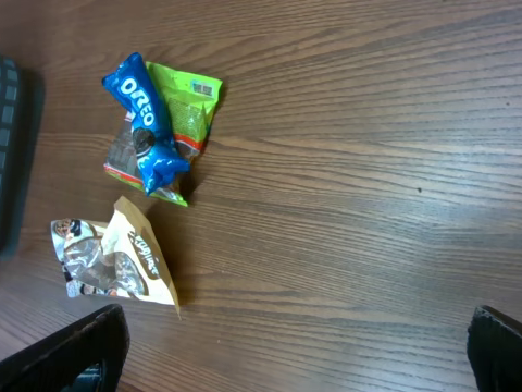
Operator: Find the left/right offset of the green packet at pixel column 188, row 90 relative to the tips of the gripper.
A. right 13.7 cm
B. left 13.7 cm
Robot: B.
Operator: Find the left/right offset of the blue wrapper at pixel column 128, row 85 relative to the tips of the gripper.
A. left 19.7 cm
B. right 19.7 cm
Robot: A.
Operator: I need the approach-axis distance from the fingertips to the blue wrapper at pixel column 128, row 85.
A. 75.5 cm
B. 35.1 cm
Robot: B.
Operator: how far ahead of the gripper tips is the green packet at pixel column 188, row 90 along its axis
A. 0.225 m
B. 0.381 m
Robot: B.
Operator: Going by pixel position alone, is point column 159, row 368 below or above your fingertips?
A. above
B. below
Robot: B.
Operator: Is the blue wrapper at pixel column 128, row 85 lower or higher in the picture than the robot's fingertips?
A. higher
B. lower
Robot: A.
